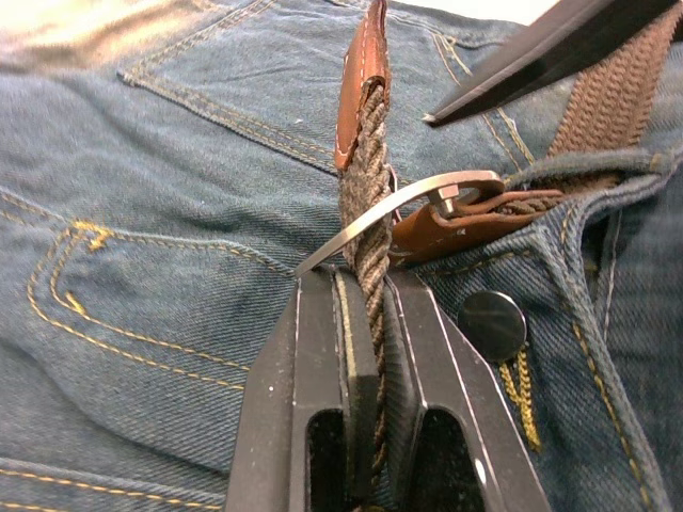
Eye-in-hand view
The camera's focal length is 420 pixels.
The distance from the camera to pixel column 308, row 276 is 3 in.
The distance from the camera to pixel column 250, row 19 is 11 in.
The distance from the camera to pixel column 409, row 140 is 8 in.
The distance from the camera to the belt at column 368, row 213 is 3 in.
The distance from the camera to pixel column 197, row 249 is 6 in.
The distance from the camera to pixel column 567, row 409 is 3 in.
